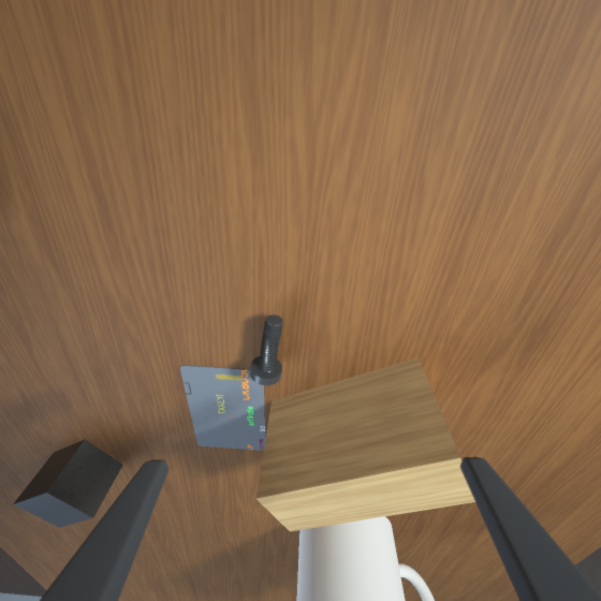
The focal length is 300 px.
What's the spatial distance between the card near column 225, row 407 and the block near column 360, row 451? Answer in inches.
I'd say 4.1 in.
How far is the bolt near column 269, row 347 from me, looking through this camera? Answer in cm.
About 16.5 cm.
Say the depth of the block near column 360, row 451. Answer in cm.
The block near column 360, row 451 sits about 15.0 cm away.
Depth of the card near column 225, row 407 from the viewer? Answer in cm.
Looks like 21.2 cm.
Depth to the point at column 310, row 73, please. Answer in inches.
4.4 in.
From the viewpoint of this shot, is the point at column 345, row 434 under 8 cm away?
No
